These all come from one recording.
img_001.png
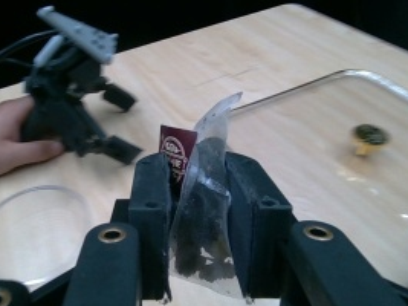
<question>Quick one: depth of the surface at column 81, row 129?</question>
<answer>About 296 millimeters.</answer>
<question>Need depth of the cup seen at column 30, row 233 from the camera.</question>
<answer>About 292 millimeters.</answer>
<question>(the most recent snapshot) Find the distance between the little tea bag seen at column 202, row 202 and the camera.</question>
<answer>About 92 millimeters.</answer>
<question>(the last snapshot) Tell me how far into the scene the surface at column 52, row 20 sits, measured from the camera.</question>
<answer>About 275 millimeters.</answer>
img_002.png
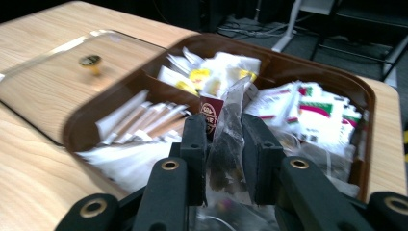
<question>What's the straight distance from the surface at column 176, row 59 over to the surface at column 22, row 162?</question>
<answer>About 224 millimeters.</answer>
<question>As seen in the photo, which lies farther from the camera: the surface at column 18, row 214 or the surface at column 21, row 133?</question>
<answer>The surface at column 21, row 133.</answer>
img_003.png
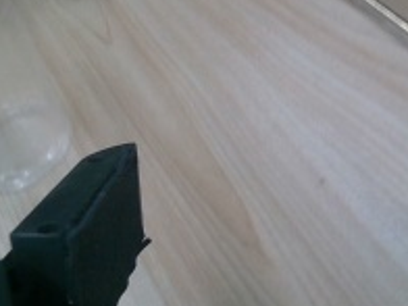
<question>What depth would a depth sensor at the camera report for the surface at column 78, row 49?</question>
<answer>About 250 millimeters.</answer>
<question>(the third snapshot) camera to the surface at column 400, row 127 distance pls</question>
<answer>About 190 millimeters.</answer>
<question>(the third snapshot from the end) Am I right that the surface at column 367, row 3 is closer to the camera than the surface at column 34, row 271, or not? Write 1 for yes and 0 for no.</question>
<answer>0</answer>
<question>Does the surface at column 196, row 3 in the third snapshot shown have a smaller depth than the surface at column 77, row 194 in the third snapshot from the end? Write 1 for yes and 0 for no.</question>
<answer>1</answer>
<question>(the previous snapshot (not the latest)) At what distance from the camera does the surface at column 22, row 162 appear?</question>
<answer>About 237 millimeters.</answer>
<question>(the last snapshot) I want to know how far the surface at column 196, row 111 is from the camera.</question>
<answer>About 213 millimeters.</answer>
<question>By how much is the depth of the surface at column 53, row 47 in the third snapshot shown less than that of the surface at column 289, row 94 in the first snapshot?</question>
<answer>195 millimeters.</answer>
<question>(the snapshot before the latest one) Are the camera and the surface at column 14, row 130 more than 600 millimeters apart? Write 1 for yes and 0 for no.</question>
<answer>0</answer>
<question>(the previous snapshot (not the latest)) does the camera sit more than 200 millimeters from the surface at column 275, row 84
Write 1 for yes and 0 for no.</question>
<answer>1</answer>
